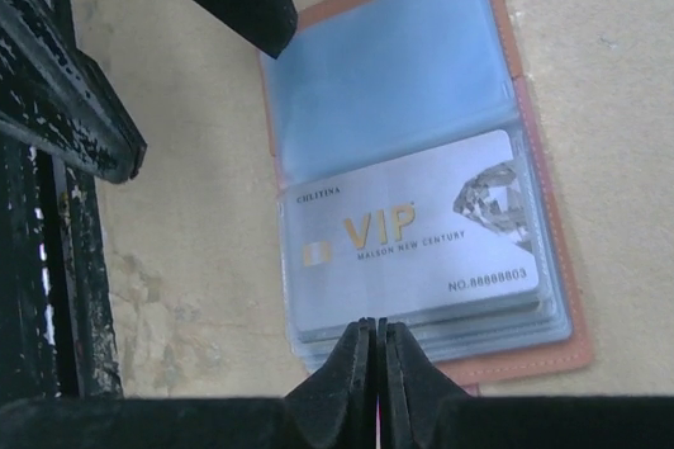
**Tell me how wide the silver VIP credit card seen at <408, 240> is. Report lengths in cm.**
5.3 centimetres

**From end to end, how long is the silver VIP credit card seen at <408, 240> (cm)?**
8.8 centimetres

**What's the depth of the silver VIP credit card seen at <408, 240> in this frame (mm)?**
186 millimetres

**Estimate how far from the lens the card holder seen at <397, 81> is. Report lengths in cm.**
19.9 centimetres

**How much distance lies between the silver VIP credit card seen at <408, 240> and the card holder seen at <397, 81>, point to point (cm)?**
5.8 centimetres

